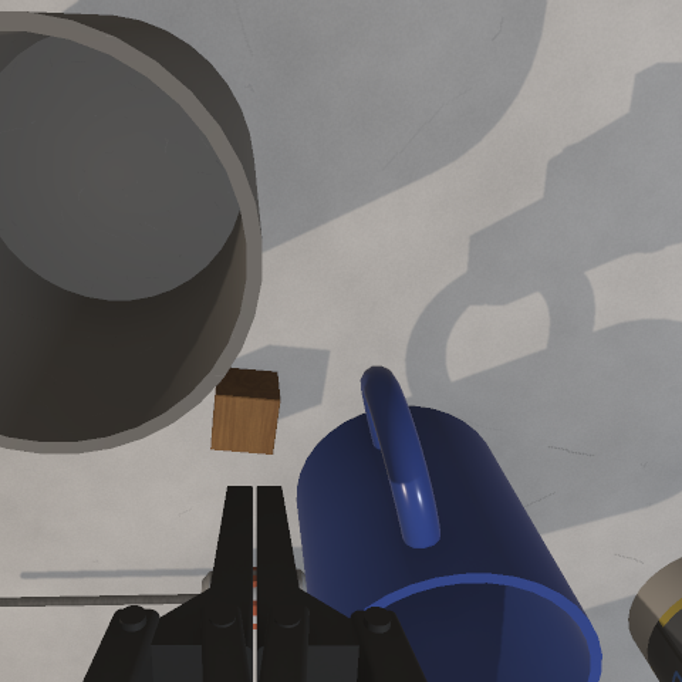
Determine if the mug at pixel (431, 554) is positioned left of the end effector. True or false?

False.

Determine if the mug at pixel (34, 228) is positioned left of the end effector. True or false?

True.

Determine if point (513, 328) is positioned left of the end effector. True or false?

False.

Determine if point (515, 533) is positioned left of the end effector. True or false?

False.

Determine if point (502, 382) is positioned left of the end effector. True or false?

False.

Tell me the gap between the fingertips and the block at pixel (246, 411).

6.3 centimetres.

